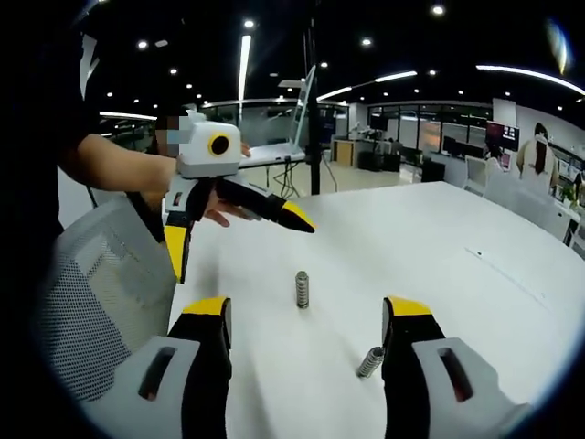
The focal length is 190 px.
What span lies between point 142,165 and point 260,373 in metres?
0.315

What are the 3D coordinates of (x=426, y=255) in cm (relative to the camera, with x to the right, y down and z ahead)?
(25.4, 8.0, 32.4)

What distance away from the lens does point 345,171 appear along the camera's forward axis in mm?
4762

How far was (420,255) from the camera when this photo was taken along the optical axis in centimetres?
32.6

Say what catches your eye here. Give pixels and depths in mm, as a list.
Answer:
- leaning pin [370, 361]: 125 mm

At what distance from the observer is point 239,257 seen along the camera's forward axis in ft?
1.141

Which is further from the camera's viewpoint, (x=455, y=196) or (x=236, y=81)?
(x=236, y=81)

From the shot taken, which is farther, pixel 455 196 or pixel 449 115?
pixel 449 115

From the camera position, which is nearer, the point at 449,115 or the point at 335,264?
the point at 335,264

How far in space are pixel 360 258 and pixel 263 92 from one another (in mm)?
6103

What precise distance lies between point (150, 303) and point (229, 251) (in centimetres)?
19.5

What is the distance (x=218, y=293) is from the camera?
0.259 m

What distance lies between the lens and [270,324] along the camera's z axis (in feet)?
0.700

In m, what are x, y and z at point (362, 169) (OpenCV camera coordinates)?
(1.688, -1.254, 4.937)

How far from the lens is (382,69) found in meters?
3.595

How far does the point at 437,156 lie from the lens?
11.565 feet

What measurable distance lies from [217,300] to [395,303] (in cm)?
13.8

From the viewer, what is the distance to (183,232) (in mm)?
143
